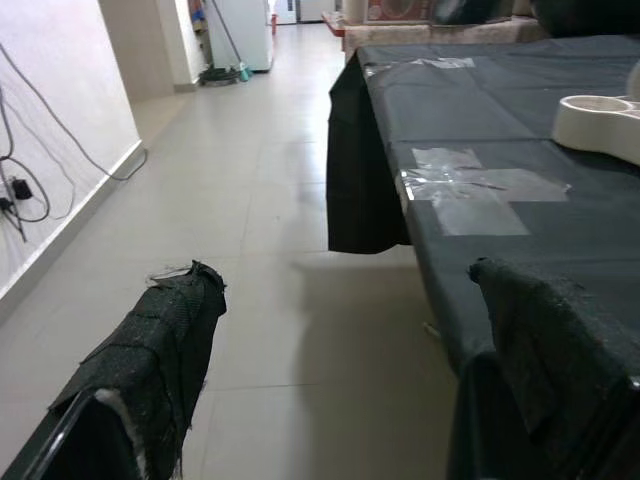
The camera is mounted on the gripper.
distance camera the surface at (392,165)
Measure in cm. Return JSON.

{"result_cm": 36.7}

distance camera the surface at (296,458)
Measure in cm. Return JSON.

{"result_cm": 81.7}

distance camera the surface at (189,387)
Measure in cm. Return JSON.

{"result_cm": 7.9}

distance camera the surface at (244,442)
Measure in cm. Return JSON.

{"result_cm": 84.6}

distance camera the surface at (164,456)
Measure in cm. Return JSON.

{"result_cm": 7.0}

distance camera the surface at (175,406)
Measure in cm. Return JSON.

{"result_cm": 7.3}

